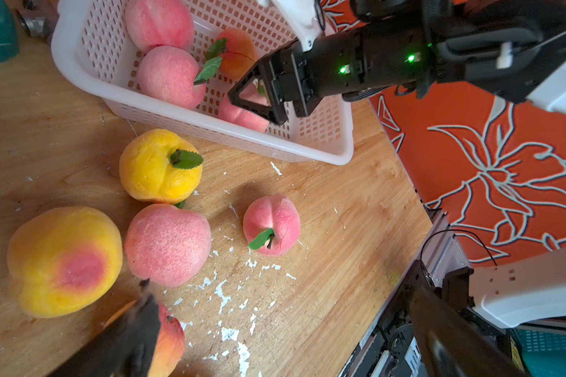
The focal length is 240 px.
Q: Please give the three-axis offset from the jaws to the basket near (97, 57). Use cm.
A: Left: 18.6 centimeters / up: 7.1 centimeters / forward: 20.9 centimeters.
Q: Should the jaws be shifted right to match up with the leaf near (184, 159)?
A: No.
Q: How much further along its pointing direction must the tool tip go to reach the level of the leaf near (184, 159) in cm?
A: Around 16.3 centimeters.
